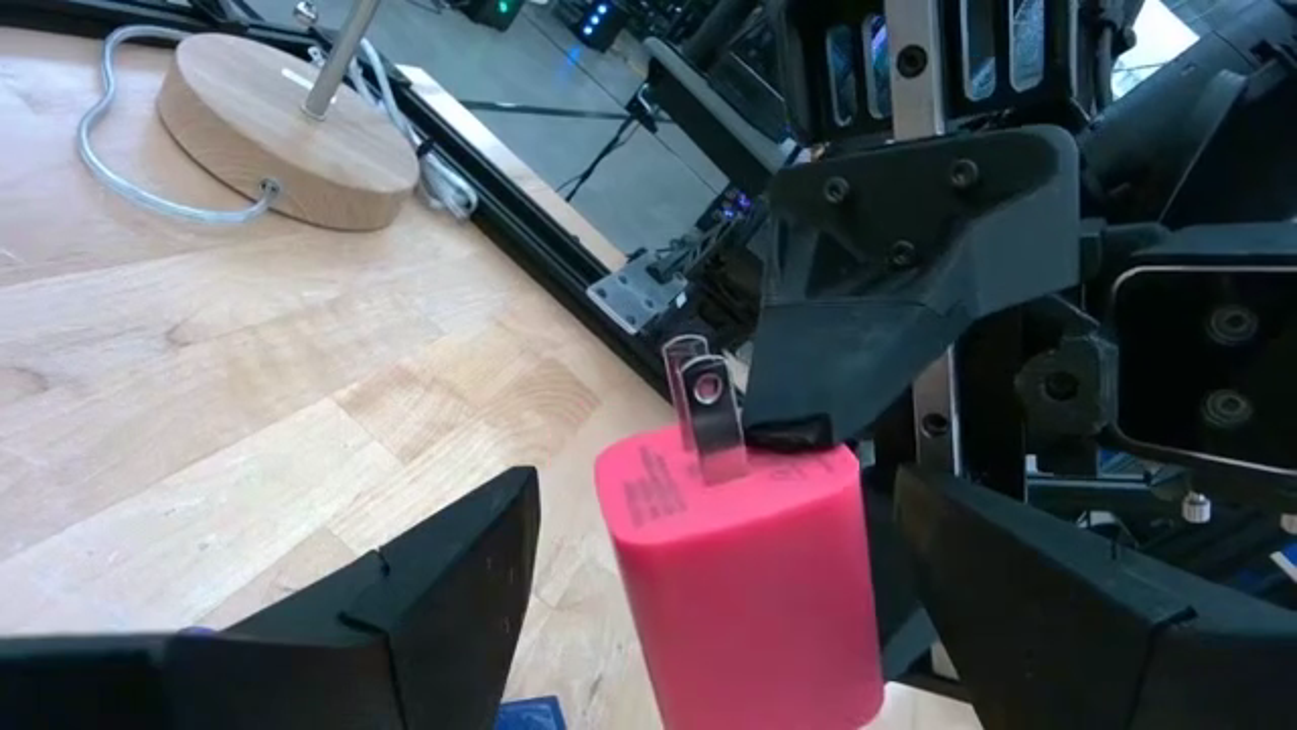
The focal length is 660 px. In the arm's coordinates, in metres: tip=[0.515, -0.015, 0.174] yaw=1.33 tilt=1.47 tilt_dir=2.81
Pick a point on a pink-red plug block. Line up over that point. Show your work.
Pink-red plug block: at (744, 548)
Going straight down, the gripper lands at: (714, 486)
Gap right in the picture ≈ -0.005 m (measured parallel to the ground, though from here the point appears right of the landing spot)
Gap up in the picture ≈ -0.026 m
Picture right, in the arm's axes = (cos(yaw), sin(yaw)) = (cos(1.33), sin(1.33)) = (0.238, 0.971)
Picture up, in the arm's axes = (-sin(yaw), cos(yaw)) = (-0.971, 0.238)
Move = gap right · picture right + gap up · picture up = -0.005 · (0.238, 0.971) + (-0.026) · (-0.971, 0.238) = (0.024, -0.011) m
New position = tip + move = (0.515, -0.015) + (0.024, -0.011) = (0.539, -0.026) m
Distance to move = √(0.024² + (-0.011)²) = 0.026 m
Already lined up (within 0.02 m)? 0.026 ≥ 0.02, so no
